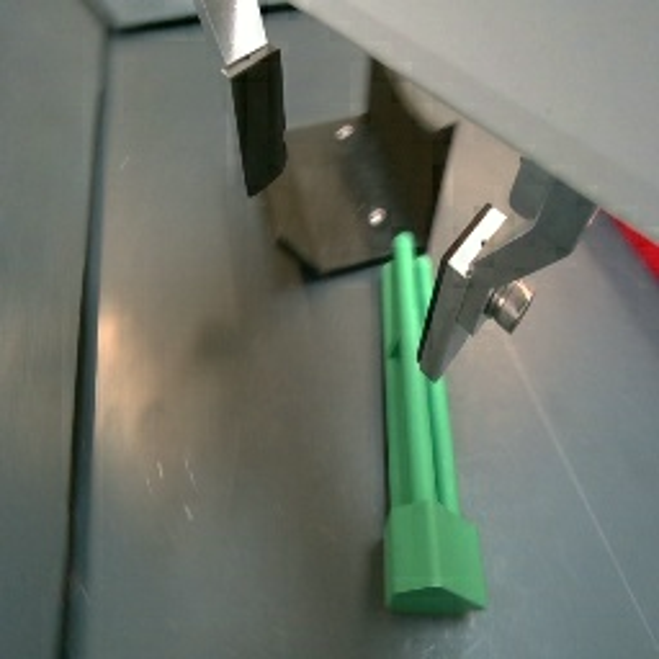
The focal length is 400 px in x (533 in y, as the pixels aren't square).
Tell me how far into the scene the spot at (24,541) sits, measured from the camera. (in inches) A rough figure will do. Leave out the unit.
7
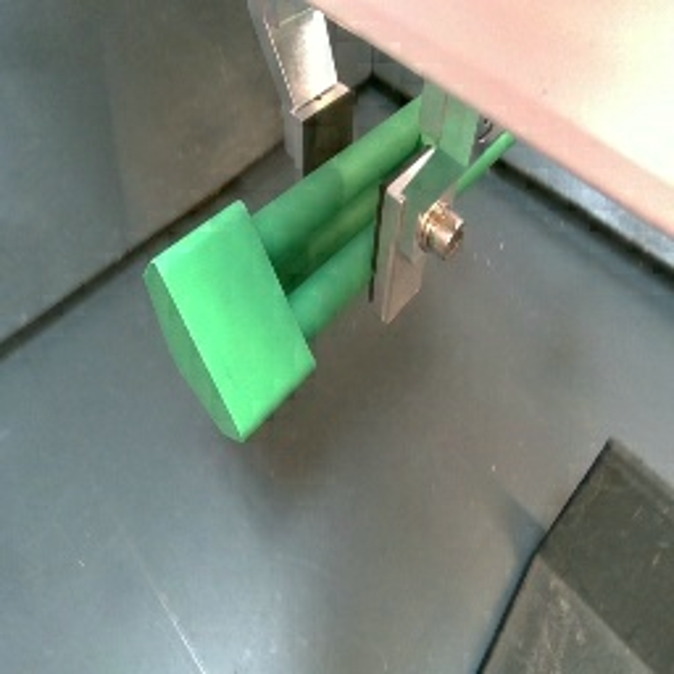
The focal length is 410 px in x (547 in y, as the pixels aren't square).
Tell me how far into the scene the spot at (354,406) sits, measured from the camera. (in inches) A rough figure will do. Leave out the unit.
7
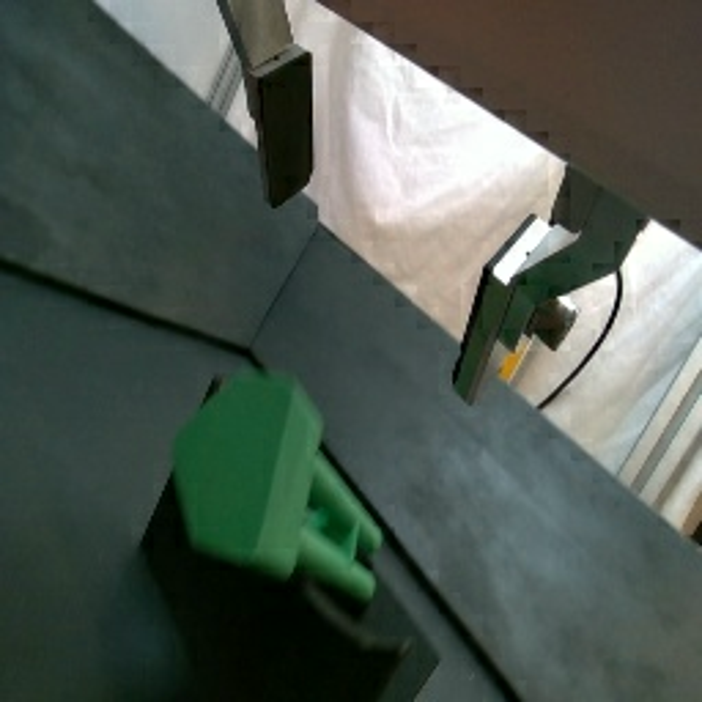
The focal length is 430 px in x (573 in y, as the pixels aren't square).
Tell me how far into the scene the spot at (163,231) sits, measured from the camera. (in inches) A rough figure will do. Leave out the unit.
16
